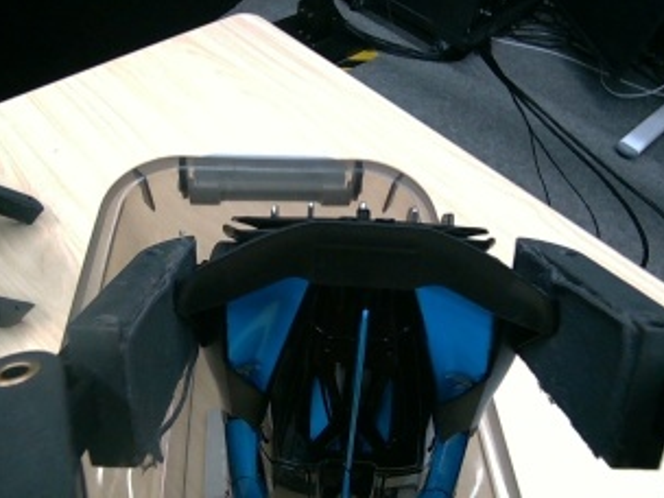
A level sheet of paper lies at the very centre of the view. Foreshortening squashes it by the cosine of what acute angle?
about 36°
